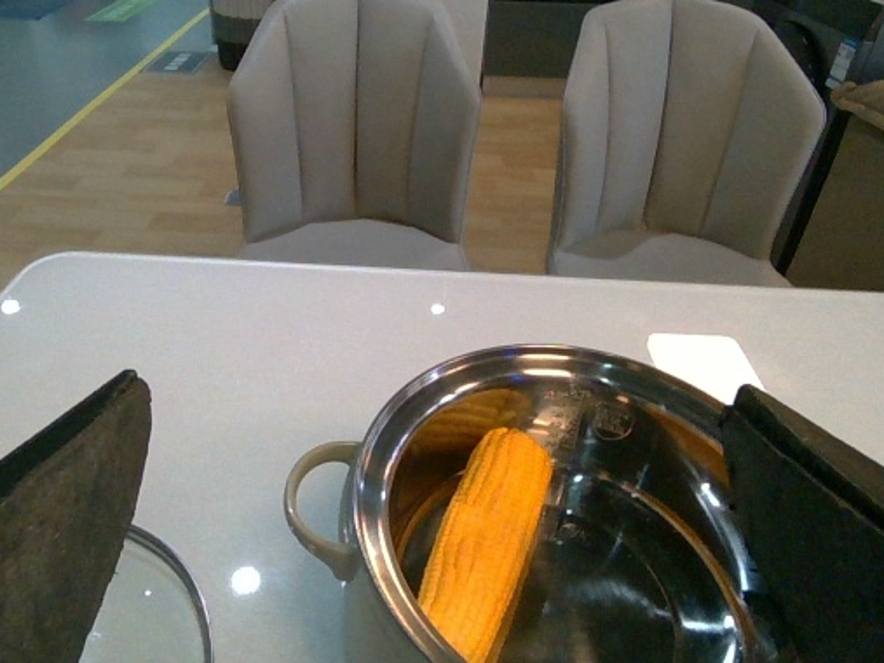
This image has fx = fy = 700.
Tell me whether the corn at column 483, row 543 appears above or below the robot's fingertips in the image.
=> below
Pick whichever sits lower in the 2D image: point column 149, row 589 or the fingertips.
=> point column 149, row 589
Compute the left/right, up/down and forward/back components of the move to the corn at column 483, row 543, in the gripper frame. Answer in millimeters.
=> right by 54 mm, down by 255 mm, forward by 170 mm
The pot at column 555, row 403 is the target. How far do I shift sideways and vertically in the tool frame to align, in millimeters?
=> right by 109 mm, down by 231 mm
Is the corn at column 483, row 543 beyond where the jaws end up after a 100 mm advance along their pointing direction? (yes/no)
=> yes
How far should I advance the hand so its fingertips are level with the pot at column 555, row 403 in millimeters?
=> 254 mm
